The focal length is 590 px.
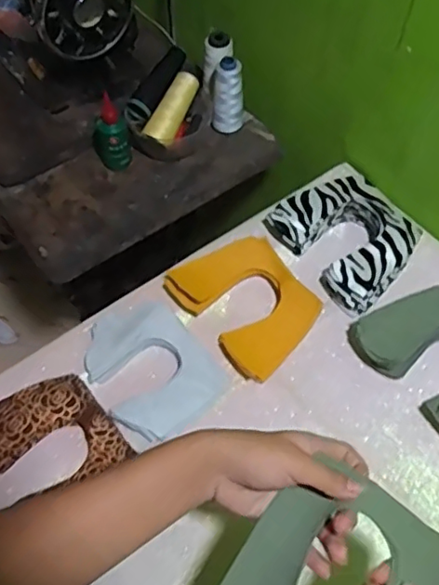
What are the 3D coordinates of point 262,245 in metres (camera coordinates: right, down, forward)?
(0.052, -0.057, 0.711)

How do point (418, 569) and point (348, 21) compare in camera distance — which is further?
point (348, 21)

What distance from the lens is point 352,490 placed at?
0.421m

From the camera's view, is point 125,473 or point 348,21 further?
point 348,21

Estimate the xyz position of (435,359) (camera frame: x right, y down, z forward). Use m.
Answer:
(0.243, 0.075, 0.674)

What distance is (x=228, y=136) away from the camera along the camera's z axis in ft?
2.807

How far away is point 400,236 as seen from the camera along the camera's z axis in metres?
0.708

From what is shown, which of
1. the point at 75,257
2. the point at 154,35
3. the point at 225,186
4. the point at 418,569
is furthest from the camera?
the point at 154,35

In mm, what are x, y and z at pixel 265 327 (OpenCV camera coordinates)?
(53, 40, 682)

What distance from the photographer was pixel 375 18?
2.182ft

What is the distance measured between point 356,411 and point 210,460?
0.273m

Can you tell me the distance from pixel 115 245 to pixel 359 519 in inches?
18.62

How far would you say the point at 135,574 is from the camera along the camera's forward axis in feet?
1.851

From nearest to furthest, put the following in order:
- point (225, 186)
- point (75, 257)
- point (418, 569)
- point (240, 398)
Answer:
point (418, 569) < point (240, 398) < point (75, 257) < point (225, 186)

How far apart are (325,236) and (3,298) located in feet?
3.905

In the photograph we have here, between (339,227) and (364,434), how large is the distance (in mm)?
266

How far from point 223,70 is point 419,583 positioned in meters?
0.644

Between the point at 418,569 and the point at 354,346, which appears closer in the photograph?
the point at 418,569

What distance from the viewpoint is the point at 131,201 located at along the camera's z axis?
0.802 metres

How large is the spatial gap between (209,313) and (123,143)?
0.936ft

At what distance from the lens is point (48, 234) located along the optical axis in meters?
0.785

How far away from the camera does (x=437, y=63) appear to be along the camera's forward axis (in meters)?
0.620

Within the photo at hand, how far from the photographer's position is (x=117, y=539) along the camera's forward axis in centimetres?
39.9
